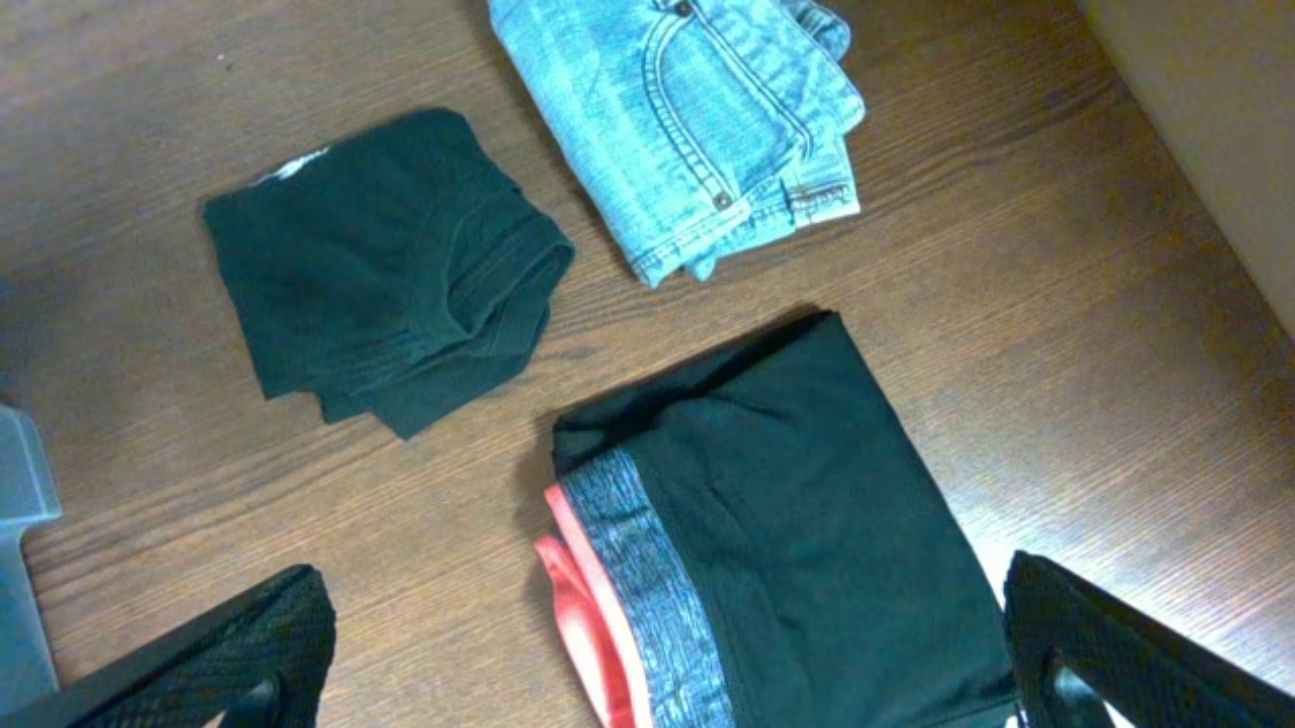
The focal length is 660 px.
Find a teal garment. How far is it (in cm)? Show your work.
Location: (393, 255)
Opposite edges: (249, 347), (537, 210)
Size in the image = sqrt((537 - 249)^2 + (347 - 210)^2) = 319 px
True size ≈ 16.4 cm
Depth = focal length * true size / size in the image = 660 * 16.4 / 319 = 33.9 cm
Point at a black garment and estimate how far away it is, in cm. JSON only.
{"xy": [812, 528], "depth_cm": 33.4}
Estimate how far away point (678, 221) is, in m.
0.34
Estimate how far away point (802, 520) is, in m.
0.34
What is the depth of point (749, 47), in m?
0.35
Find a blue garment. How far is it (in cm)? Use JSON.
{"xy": [699, 102], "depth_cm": 35.0}
